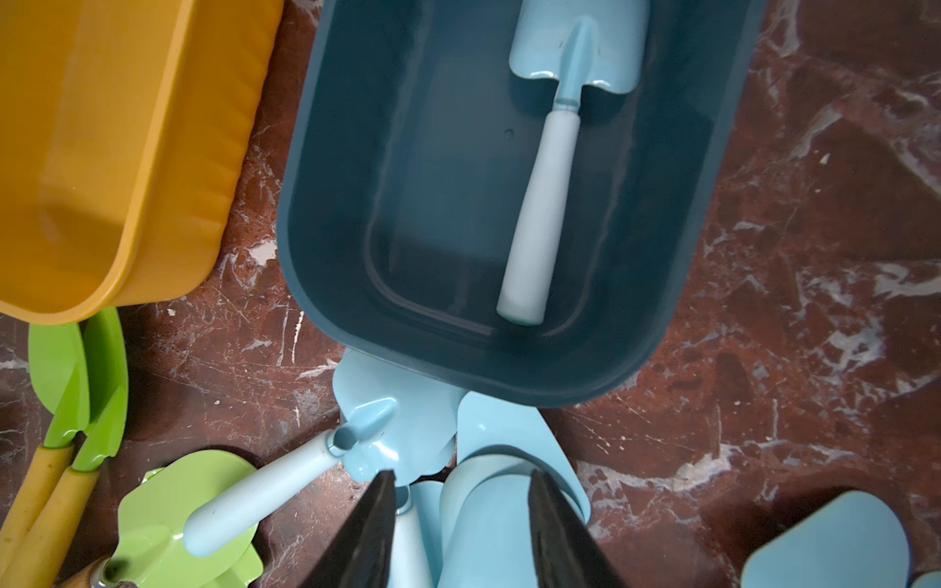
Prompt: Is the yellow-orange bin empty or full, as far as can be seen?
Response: The visible part of the yellow-orange bin is empty.

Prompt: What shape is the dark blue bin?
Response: Rectangular with rounded corners

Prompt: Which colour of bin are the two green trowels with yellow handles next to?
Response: They are next to the yellow-orange bin.

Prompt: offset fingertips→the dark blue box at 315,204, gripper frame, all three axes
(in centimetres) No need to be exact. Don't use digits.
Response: seven centimetres to the left, then five centimetres up, then nine centimetres forward

